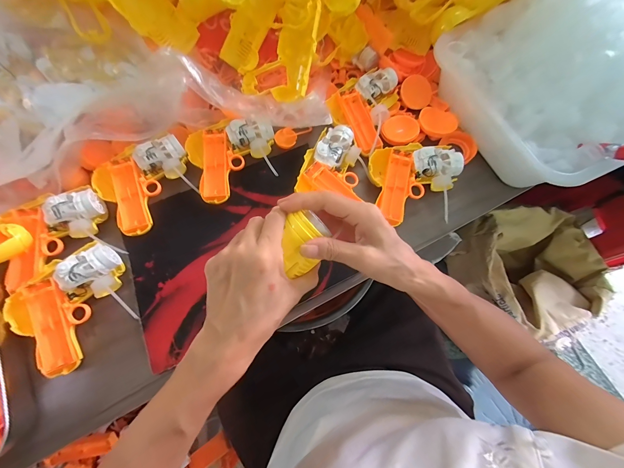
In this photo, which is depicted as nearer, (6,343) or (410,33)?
(6,343)

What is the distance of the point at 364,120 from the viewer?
447mm

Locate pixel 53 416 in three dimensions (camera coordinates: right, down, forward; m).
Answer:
(-0.321, 0.226, 0.336)

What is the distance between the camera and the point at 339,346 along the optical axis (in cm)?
53.0

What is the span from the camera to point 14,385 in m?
0.32

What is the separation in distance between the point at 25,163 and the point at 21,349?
234 mm

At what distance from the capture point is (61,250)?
1.210 feet

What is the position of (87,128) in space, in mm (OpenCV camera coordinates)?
(-309, -145, 371)

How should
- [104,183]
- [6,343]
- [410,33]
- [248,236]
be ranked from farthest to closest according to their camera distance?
[410,33] → [104,183] → [6,343] → [248,236]

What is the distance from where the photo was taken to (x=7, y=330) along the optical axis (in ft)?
1.07

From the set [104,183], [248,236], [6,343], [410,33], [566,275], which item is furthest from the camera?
[566,275]

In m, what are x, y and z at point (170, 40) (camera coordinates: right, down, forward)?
(-0.219, -0.299, 0.419)

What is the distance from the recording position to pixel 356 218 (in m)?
0.24

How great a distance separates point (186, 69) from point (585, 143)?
539 mm

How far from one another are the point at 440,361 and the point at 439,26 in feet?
1.79

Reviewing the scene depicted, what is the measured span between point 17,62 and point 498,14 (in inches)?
27.83

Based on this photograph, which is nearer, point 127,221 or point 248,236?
point 248,236

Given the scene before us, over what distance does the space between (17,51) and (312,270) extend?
51.1cm

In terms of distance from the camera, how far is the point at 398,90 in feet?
1.54

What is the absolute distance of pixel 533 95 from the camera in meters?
0.38

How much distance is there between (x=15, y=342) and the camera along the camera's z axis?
329 mm

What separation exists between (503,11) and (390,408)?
0.60 meters
